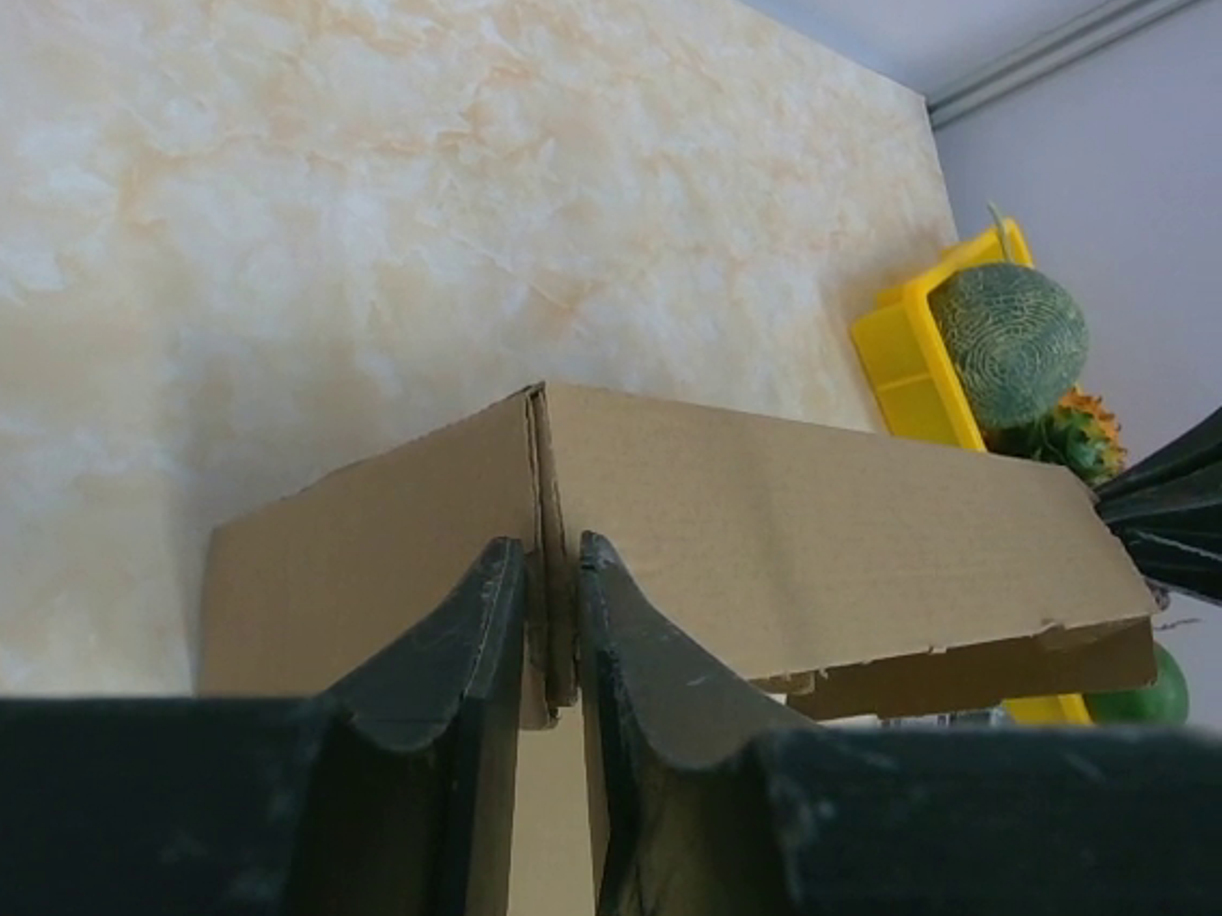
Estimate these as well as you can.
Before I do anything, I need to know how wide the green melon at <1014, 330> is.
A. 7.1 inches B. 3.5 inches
B.
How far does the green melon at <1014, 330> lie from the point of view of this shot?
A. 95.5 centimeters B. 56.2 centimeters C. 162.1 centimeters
B.
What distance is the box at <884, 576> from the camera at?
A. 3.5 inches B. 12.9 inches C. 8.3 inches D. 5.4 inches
C.
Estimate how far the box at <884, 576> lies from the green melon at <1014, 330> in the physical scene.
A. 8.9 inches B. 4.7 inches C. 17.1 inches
C.
